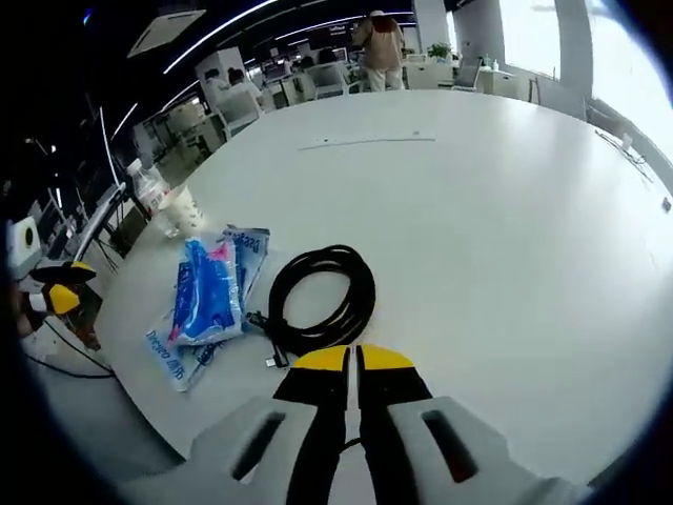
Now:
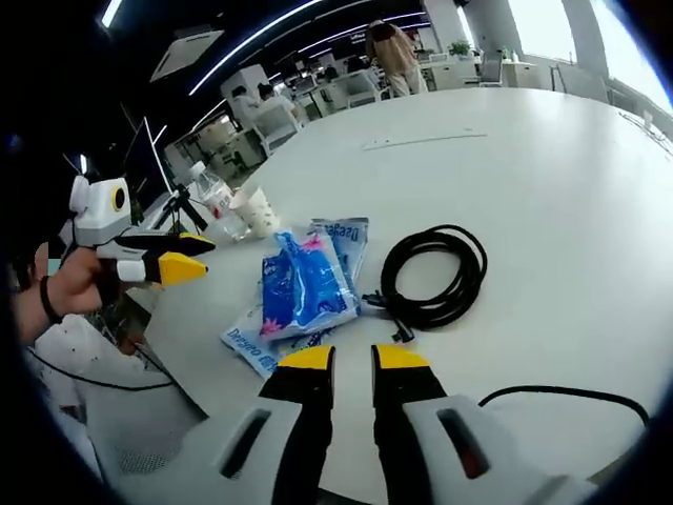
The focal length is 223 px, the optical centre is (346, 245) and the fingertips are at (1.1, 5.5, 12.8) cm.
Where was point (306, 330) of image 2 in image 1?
[194, 342]
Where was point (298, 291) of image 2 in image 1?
[193, 303]
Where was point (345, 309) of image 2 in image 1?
[232, 325]
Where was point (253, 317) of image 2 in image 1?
[167, 321]
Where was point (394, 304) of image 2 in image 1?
[274, 327]
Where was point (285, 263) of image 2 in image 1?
[195, 270]
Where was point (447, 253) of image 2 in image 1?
[340, 274]
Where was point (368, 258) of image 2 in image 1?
[267, 271]
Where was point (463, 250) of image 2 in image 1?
[354, 274]
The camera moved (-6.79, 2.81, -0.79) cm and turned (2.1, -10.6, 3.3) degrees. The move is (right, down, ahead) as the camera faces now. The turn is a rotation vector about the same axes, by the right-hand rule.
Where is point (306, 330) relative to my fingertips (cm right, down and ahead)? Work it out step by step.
Match in image 1: (194, 342)
Lens distortion: too large to triangulate
Estimated depth ≈ 18.0 cm
Right of the camera ≈ -3.5 cm
Down from the camera ≈ 7.3 cm
Offset = (right, down, depth) - fingertips = (-3.5, 7.3, 18.0) - (1.1, 5.5, 12.8) = (-4.6, 1.8, 5.2) cm
Would the fingertips close on that exact spot? no
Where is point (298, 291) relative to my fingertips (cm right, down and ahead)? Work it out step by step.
Match in image 1: (193, 303)
Lens distortion: too large to triangulate
Estimated depth ≈ 20.7 cm
Right of the camera ≈ -4.7 cm
Down from the camera ≈ 4.4 cm
Offset = (right, down, depth) - fingertips = (-4.7, 4.4, 20.7) - (1.1, 5.5, 12.8) = (-5.8, -1.1, 7.9) cm
Would the fingertips close on that exact spot? no
